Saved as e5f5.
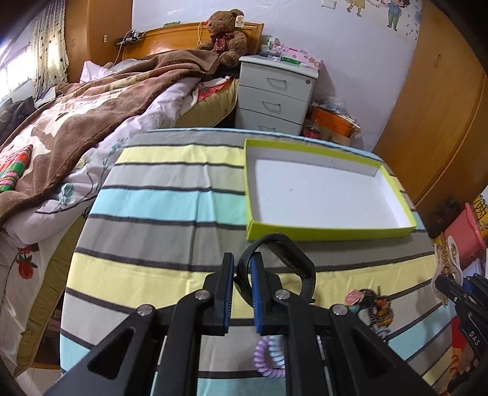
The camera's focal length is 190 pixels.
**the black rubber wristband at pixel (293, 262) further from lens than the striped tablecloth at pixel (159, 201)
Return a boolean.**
false

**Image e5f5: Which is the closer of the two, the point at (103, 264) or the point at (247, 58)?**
point at (103, 264)

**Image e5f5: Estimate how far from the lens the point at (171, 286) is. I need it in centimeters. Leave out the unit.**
15.8

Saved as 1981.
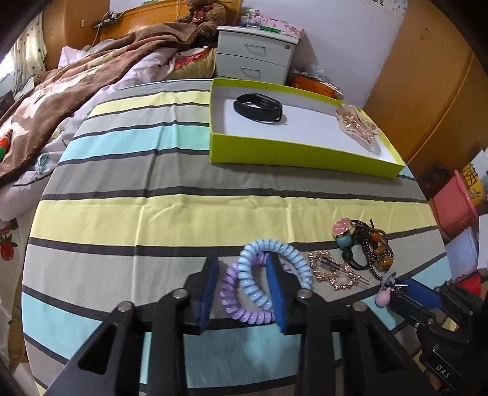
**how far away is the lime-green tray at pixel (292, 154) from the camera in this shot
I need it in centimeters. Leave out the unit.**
16.9

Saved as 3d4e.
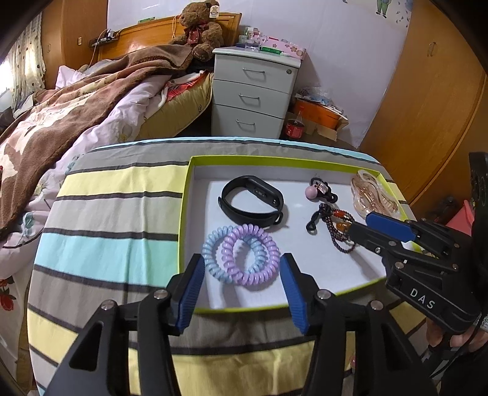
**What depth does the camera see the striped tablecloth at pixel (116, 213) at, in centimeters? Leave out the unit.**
17.2

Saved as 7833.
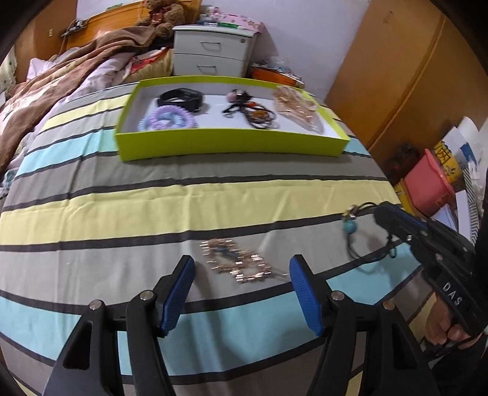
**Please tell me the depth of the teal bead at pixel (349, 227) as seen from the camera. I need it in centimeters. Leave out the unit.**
15.1

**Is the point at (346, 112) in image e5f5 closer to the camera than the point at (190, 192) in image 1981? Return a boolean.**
false

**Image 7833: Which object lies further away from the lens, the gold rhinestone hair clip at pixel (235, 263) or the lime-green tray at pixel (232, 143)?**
lime-green tray

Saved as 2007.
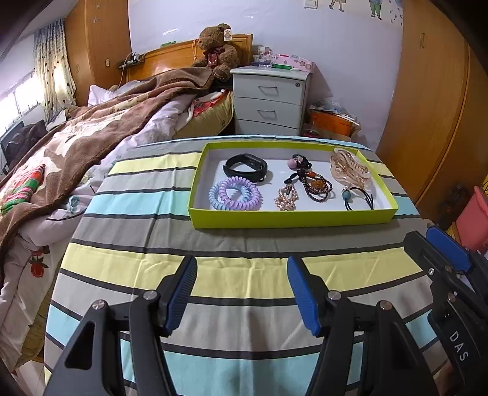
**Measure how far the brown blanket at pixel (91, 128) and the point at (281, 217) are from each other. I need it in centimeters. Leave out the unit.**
106.5

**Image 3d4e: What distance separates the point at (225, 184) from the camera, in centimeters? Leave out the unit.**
21.2

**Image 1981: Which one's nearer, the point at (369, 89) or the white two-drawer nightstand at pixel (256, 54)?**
white two-drawer nightstand at pixel (256, 54)

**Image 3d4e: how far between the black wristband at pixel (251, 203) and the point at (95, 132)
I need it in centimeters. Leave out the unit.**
45.3

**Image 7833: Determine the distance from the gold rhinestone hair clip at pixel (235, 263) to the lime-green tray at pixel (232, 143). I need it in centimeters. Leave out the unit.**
11.4

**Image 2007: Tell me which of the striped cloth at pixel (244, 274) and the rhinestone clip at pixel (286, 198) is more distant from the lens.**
rhinestone clip

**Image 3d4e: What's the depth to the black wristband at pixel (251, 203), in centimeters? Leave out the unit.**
20.1

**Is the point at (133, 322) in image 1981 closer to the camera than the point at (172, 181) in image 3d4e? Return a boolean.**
true

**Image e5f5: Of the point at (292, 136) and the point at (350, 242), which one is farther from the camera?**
point at (292, 136)

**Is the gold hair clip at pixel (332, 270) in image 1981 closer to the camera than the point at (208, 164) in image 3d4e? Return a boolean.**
true

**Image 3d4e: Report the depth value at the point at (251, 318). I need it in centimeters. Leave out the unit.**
13.4

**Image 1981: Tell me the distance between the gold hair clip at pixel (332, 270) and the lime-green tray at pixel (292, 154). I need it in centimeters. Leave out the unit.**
11.2

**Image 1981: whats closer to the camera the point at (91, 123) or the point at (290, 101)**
point at (91, 123)

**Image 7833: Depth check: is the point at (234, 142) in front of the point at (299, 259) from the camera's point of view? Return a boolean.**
false

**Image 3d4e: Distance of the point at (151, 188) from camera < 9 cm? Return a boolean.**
false

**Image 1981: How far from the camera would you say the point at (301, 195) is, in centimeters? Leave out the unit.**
17.1

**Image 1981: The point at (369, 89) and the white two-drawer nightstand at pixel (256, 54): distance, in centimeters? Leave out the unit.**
91.7

